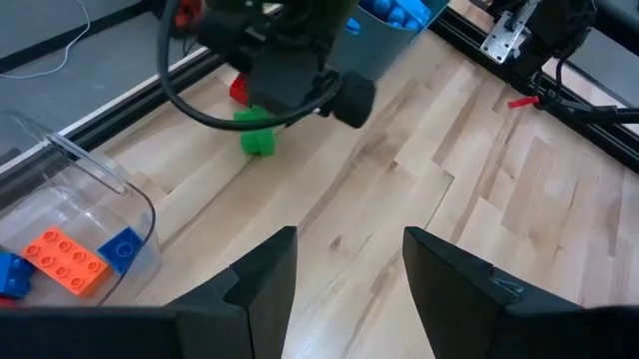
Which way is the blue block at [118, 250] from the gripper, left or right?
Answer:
left
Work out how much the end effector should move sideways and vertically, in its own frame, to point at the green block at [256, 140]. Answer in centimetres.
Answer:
left: 9.2 cm; down: 3.0 cm
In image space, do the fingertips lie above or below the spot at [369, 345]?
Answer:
above
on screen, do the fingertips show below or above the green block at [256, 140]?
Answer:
below
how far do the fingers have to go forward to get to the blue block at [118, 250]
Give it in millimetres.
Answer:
161 mm
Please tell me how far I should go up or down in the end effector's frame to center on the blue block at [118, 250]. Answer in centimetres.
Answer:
down: 10.6 cm
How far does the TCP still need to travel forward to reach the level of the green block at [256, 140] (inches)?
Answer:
11.4 in
